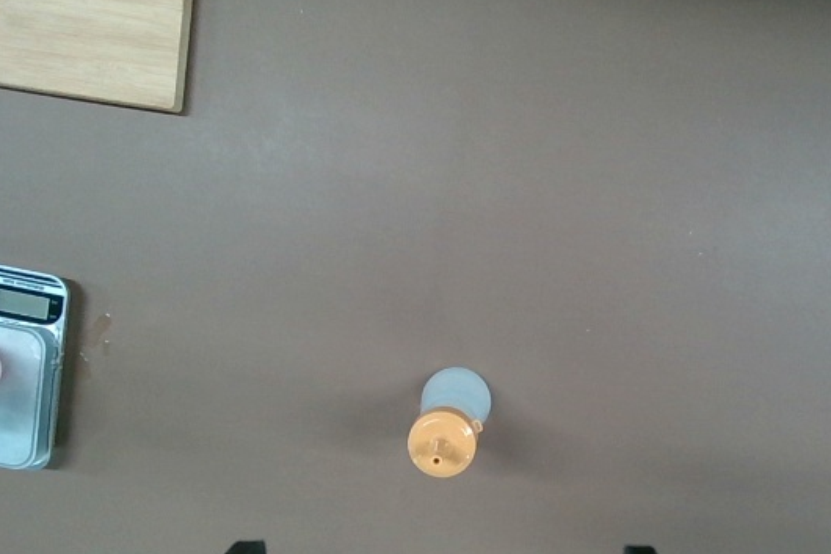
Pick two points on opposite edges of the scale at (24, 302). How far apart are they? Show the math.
Physical span ≈ 19.8 cm
Opposite edges: (26, 270), (26, 468)
Apparent span = 468 − 270 = 198 px
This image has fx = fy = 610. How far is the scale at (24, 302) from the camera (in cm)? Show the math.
Depth = focal length × physical span ÷ apparent span = 610 × 19.8 ÷ 198 = 61.0 cm
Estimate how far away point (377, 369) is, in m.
0.624
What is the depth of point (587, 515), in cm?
63.9
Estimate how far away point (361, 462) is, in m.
0.636
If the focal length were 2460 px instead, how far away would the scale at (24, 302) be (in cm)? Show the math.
Depth = focal length × physical span ÷ apparent span = 2460 × 19.8 ÷ 198 = 246.0 cm
